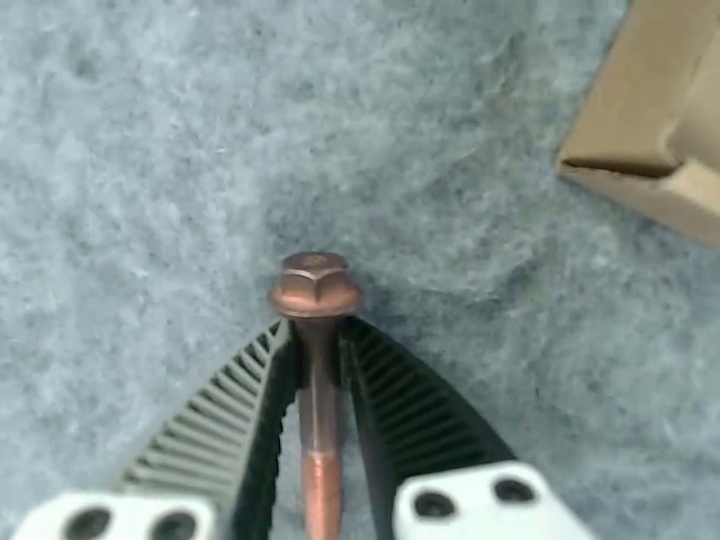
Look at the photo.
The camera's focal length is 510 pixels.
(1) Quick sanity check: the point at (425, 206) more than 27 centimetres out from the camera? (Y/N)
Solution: N
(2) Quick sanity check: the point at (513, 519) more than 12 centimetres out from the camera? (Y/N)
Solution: N
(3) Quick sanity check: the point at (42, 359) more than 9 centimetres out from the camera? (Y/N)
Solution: Y
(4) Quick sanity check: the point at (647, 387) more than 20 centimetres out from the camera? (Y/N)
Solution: N
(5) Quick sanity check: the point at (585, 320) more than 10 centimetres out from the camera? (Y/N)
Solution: Y
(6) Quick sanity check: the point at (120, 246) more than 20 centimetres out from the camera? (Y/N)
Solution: N
